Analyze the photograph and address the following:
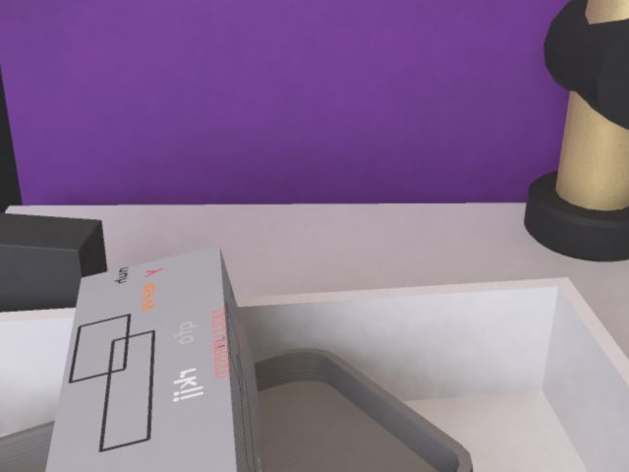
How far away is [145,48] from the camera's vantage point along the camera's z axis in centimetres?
76.1

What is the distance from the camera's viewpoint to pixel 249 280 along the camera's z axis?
0.644 m

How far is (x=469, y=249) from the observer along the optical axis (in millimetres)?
689

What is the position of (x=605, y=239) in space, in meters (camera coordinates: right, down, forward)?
(0.217, 0.003, 0.659)

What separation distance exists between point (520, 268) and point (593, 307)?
0.066 metres

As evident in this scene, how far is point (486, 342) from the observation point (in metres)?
0.508

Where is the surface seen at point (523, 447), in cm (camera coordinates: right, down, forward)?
(11.4, 11.6, 48.5)

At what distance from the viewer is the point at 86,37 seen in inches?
29.72

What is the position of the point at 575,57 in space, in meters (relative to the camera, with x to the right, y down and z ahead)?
(0.186, -0.127, 0.631)

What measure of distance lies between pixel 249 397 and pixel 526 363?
0.195m

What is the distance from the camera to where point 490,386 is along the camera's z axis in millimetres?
523

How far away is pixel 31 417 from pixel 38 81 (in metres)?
0.372

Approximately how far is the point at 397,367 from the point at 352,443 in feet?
0.364

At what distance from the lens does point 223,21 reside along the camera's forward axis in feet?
2.467

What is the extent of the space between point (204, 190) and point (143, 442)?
0.520m

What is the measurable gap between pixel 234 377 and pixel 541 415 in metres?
0.226

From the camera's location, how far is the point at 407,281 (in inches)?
25.39

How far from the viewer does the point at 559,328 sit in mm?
497
